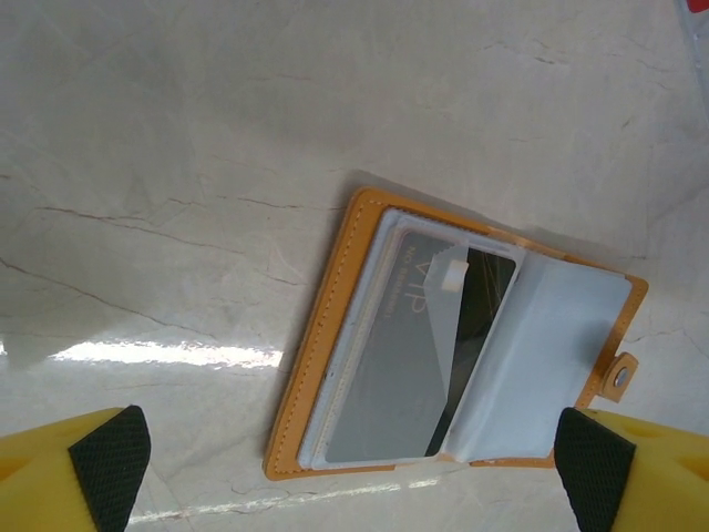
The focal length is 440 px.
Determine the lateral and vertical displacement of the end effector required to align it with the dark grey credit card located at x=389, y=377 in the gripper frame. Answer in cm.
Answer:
1.4 centimetres right, then 2.9 centimetres down
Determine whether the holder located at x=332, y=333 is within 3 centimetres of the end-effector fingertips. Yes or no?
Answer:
no
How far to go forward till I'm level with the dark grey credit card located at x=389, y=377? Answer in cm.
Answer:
approx. 5.2 centimetres
